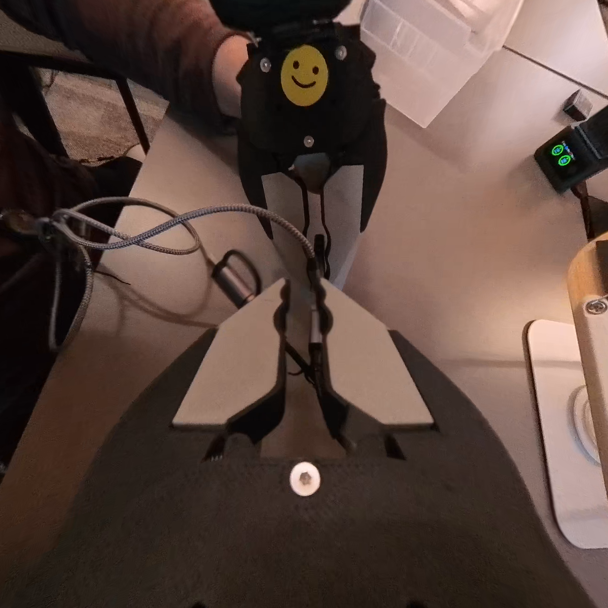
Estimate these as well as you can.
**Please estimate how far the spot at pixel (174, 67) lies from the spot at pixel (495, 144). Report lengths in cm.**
42.9 cm.

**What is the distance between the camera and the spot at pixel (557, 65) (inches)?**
19.1 in.

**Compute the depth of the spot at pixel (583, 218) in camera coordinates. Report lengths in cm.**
39.3 cm.

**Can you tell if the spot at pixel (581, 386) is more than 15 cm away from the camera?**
Yes.

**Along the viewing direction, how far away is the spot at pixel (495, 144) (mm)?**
381 mm.

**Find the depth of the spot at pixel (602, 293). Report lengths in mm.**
217 mm.

